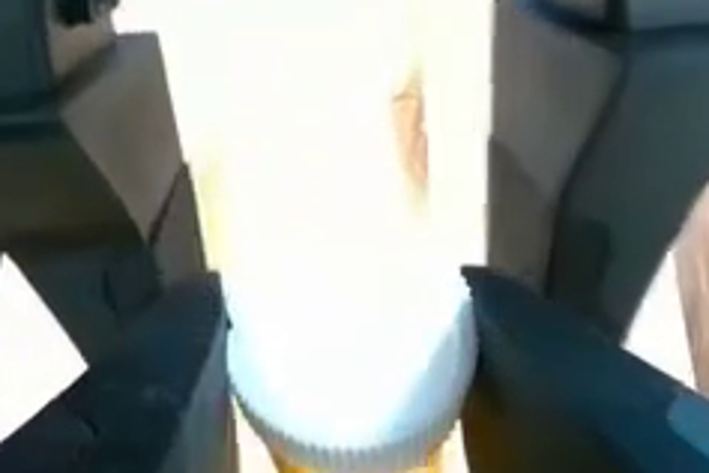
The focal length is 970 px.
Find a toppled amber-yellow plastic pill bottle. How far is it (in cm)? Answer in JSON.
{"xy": [351, 357], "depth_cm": 9.1}
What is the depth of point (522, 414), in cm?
8.0
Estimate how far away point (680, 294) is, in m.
0.336
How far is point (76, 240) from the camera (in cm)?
12.7
